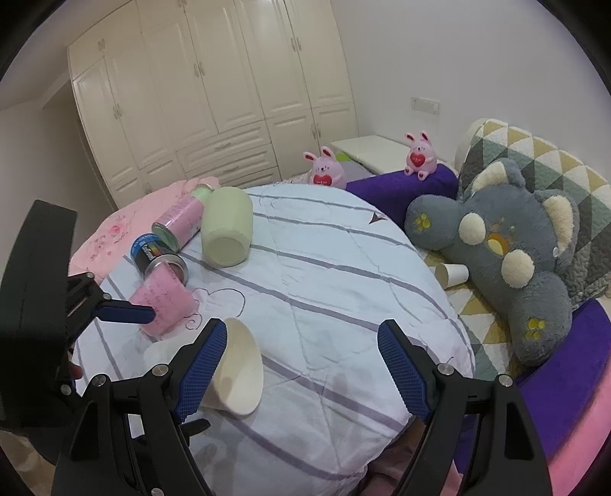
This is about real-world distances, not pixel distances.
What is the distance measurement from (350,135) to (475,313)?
1911 mm

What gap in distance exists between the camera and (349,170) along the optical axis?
1.183 metres

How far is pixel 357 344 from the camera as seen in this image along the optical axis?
0.603ft

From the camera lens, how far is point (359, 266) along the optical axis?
253 mm

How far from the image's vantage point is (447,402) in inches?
2.14

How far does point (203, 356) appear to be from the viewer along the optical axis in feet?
0.276

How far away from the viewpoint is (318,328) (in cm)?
20.4

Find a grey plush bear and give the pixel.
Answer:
(508,248)

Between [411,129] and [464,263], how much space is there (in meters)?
1.049

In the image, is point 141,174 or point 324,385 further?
point 141,174

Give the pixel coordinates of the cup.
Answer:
(241, 366)

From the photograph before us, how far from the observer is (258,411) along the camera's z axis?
0.155 metres

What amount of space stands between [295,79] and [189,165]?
114.7 centimetres

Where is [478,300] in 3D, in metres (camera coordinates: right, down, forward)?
(0.494, 0.107, 0.514)

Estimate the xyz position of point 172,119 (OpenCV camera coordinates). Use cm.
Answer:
(-104.7, -115.6, 145.0)

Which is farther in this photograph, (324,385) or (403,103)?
(403,103)

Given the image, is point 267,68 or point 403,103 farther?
point 267,68

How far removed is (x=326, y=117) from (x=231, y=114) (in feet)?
2.659

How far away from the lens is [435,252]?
674 millimetres
